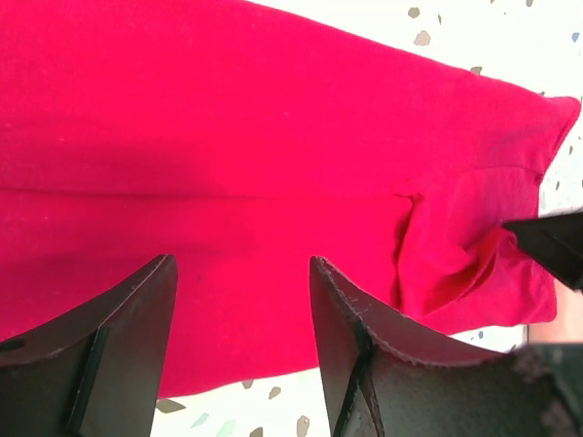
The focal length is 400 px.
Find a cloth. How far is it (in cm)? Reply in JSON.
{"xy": [128, 114], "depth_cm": 18.6}
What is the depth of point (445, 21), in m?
0.31
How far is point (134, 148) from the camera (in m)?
0.19
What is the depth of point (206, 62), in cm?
20.4
